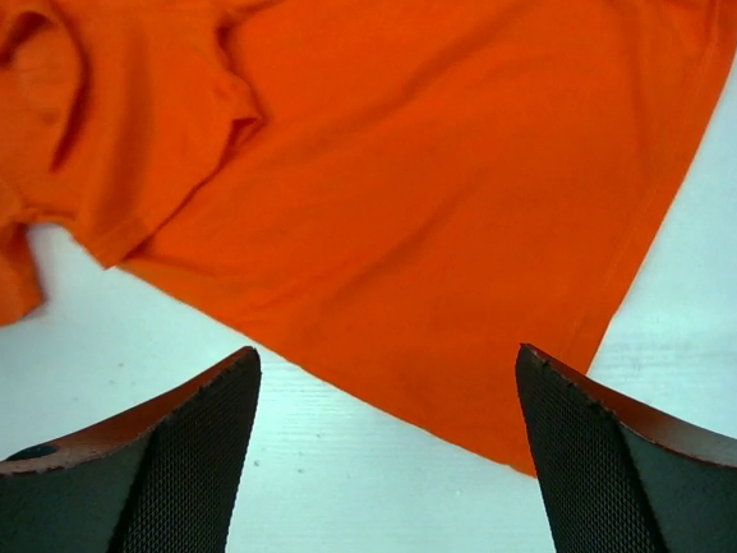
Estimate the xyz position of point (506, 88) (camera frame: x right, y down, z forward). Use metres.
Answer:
(0.079, -0.108, 0.286)

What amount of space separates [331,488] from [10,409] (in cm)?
26.7

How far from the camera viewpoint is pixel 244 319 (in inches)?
13.22

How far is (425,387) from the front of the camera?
0.306 m

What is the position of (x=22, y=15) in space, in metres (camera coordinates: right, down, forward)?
(-0.236, -0.178, 0.357)

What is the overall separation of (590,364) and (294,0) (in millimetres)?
285

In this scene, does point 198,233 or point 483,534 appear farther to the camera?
point 198,233

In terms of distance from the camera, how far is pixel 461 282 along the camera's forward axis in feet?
0.979

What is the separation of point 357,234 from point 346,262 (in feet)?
0.061

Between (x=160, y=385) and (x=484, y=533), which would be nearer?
(x=484, y=533)

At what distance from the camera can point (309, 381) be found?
0.329m

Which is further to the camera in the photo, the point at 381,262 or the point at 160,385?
the point at 160,385

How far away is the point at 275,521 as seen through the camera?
0.340m

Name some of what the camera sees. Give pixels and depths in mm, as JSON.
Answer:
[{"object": "orange hem", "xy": [483, 448], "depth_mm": 297}]

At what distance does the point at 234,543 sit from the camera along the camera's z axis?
1.148ft

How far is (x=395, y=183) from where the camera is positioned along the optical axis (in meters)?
0.306

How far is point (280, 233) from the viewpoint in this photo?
0.328 metres

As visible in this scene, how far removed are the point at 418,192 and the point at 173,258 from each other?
0.174m
